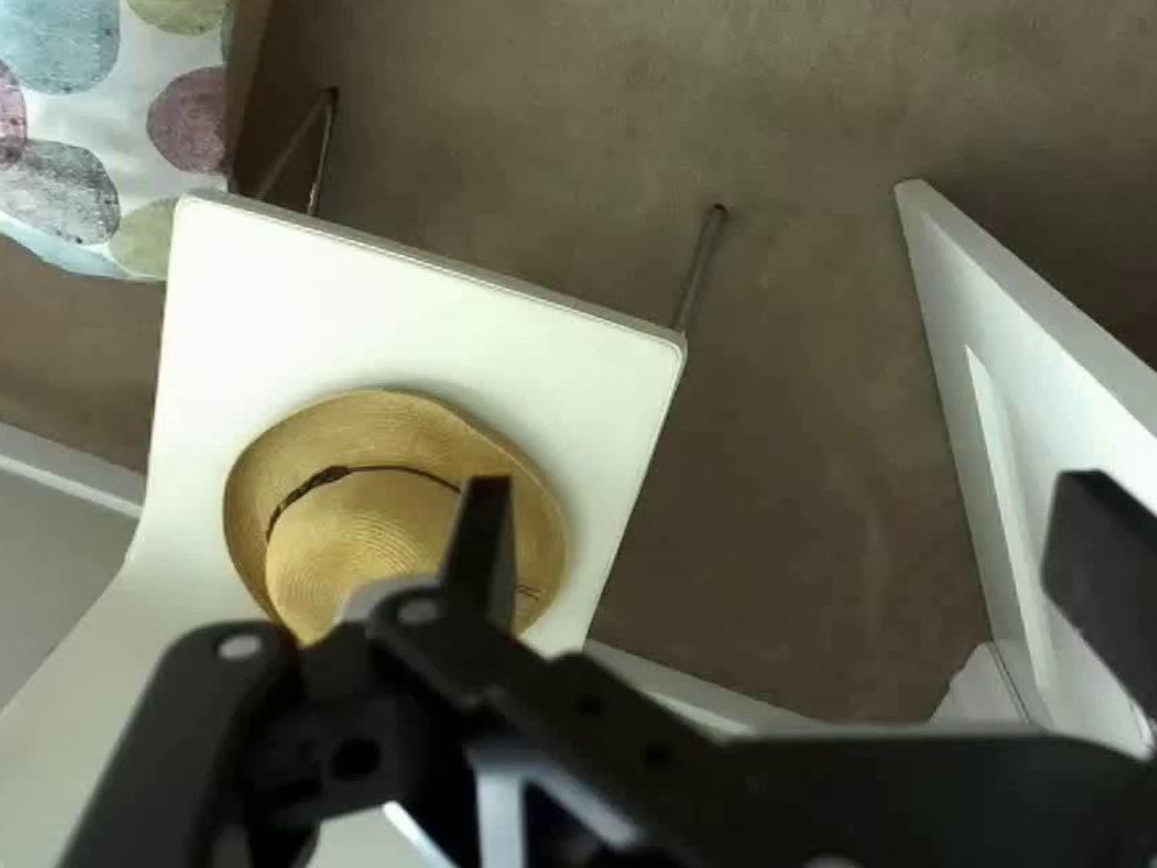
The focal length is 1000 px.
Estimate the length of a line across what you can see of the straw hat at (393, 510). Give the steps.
True size ≈ 30.1 cm
Opposite edges: (224, 523), (556, 499)
Size in pixels = √((556 - 224)² + (523 - 499)²) = 333 px
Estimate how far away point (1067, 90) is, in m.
1.14
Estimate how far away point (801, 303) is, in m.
1.26
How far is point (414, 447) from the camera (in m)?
0.84
